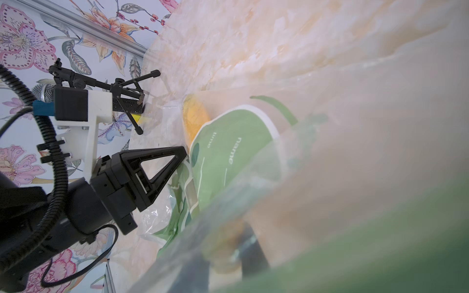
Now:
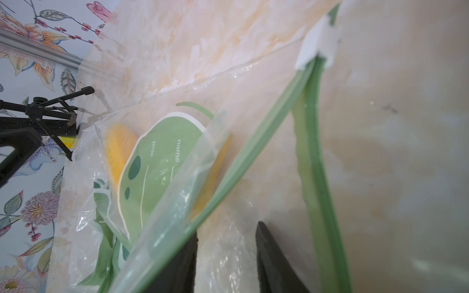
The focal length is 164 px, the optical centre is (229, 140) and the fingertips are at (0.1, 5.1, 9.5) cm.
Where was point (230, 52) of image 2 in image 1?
[326, 19]
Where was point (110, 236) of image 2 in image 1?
[179, 202]
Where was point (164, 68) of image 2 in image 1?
[239, 45]
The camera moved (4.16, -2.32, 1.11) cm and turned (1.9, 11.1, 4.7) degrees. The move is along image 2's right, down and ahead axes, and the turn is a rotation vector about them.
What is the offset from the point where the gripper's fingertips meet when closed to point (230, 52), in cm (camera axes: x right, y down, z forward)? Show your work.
In image 1: (326, 19)
Lens distortion: small
Corrected for the turn = (326, 19) rotated by (-1.9, -11.1, -4.7) degrees = (277, 31)
Shift in x = 277 - 230 = 47 px
Pixels from centre = 277 - 229 = 48 px
Depth = (focal length × move right - pixels from centre × move ahead) / shift = (164 × 4.16 - 48 × 1.11) / 47 = (682.24 - 53.28) / 47 = 628.96 / 47 = 13.4 cm
Right of the camera ≈ 0.1 cm
Down from the camera ≈ -6.7 cm
Offset = (right, down, depth) - fingertips = (0.1, -6.7, 13.4) - (0.1, 5.1, 9.5) = (0.0, -11.8, 3.9) cm
Would the fingertips close on that exact spot? no
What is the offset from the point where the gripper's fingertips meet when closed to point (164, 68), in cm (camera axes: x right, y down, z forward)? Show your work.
In image 1: (239, 45)
Lens distortion: small
Corrected for the turn = (239, 45) rotated by (-1.9, -11.1, -4.7) degrees = (200, 52)
Shift in x = 200 - 164 = 36 px
Pixels from centre = 200 - 229 = -29 px
Depth = (focal length × move right - pixels from centre × move ahead) / shift = (164 × 4.16 - (-29) × 1.11) / 36 = (682.24 - (-32.19)) / 36 = 714.43 / 36 = 19.8 cm
Right of the camera ≈ -7.8 cm
Down from the camera ≈ -8.1 cm
Offset = (right, down, depth) - fingertips = (-7.8, -8.1, 19.8) - (0.1, 5.1, 9.5) = (-7.9, -13.2, 10.3) cm
Would the fingertips close on that exact spot? no
